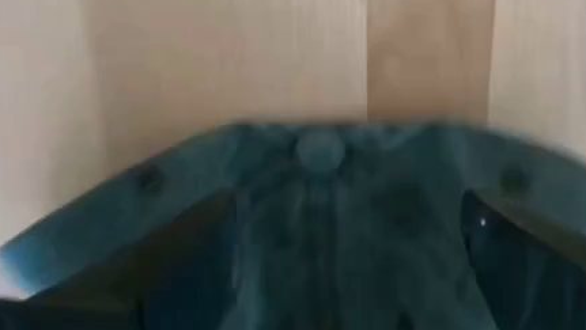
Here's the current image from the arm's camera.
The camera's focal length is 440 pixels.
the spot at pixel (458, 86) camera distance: 16.6 cm.
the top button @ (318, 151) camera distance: 13.8 cm.
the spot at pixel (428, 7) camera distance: 15.5 cm.
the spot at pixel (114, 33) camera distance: 14.3 cm.
